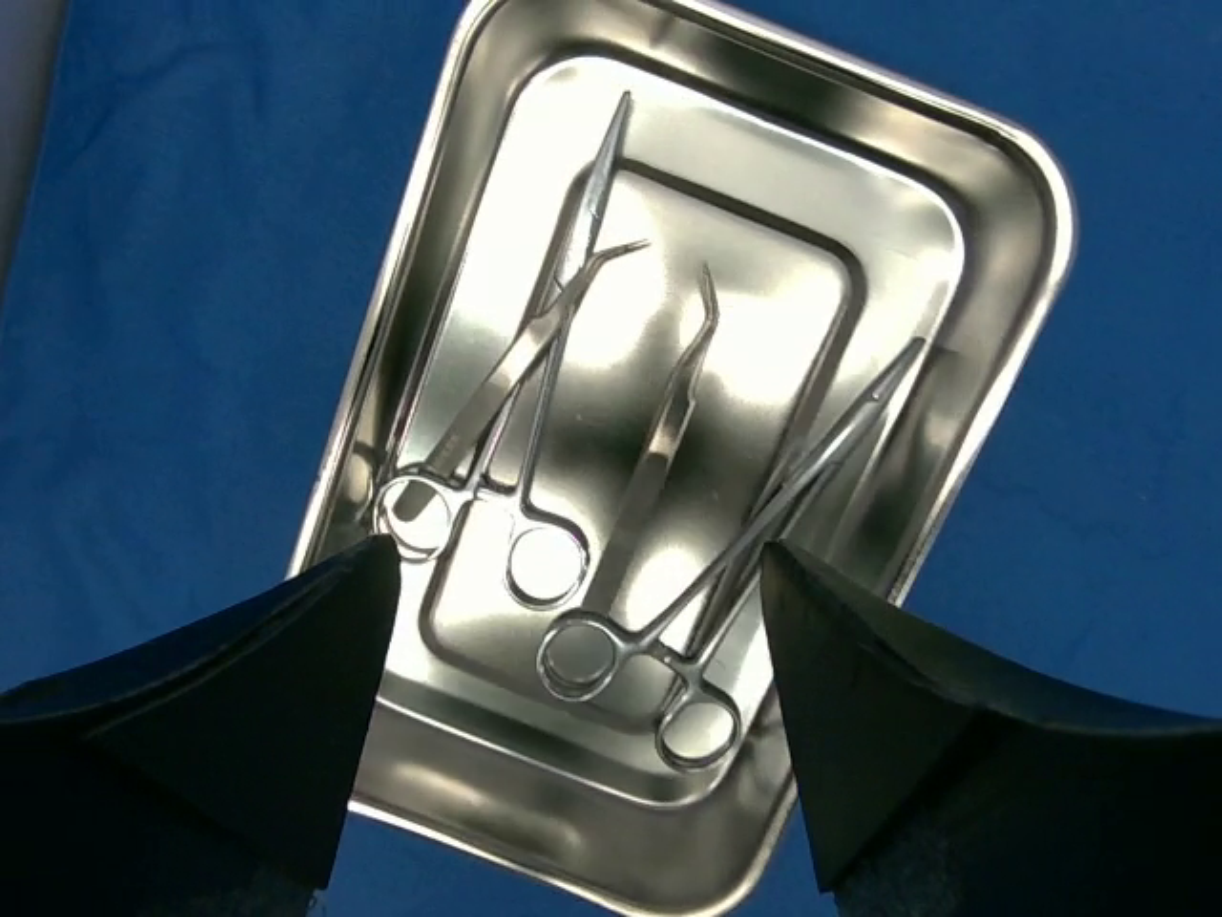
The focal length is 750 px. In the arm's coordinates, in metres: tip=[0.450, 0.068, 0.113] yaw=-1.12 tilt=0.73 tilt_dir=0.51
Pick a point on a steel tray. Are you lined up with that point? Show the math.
Steel tray: pixel (863, 211)
Going straight down, the gripper lands at: (612, 477)
Error right in the picture ≈ 0.074 m
Error up in the picture ≈ 0.081 m
Picture right, in the arm's axes = (cos(yaw), sin(yaw)) = (cos(-1.12), sin(-1.12)) = (0.436, -0.900)
Picture up, in the arm's axes = (-sin(yaw), cos(yaw)) = (0.900, 0.436)
Move = error right × picture right + error up × picture up = 0.074 × (0.436, -0.900) + 0.081 × (0.900, 0.436) = (0.105, -0.031) m
Goal = tip + move = (0.450, 0.068) + (0.105, -0.031) = (0.555, 0.037) m
Length of the move = √(0.105² + (-0.031)²) = 0.109 m
Lined up (within 0.02 m)? 0.109 ≥ 0.02, so no
